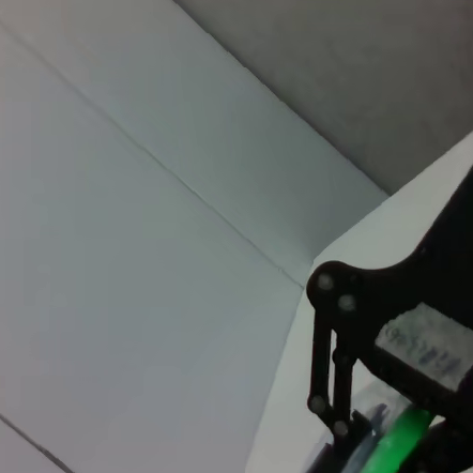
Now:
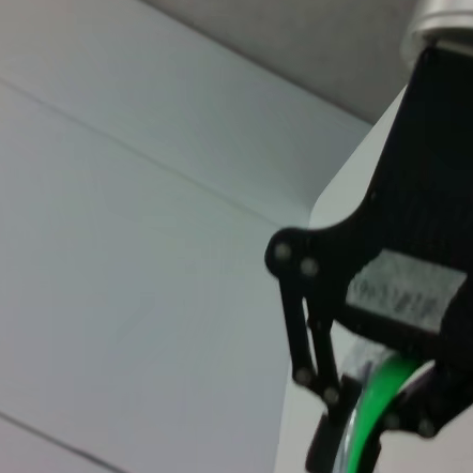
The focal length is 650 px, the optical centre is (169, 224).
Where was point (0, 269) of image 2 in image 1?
[0, 240]
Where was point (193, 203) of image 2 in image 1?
[200, 224]
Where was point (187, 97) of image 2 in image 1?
[217, 122]
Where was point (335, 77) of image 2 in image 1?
[363, 138]
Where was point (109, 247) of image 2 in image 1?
[111, 246]
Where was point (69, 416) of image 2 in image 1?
[33, 403]
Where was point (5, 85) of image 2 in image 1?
[46, 64]
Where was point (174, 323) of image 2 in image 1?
[157, 337]
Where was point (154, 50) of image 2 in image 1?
[196, 69]
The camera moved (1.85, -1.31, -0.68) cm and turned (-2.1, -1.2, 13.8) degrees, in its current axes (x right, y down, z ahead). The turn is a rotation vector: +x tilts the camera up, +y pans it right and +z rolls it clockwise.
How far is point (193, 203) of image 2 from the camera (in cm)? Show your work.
Match in image 1: (200, 224)
Lens distortion: small
Without the rotation = (200, 224) rotated by (2.1, 1.2, -13.8) degrees = (210, 191)
Shift in x = 210 − 193 = 17 px
Pixels from centre = 210 − 169 = 41 px
Depth = (focal length × move right − pixels from centre × move ahead) ÷ shift = (650 × 1.85 − 41 × (-0.68)) ÷ 17 = (1202.5 − (-27.88)) ÷ 17 = 1230.38 ÷ 17 = 72.4 cm
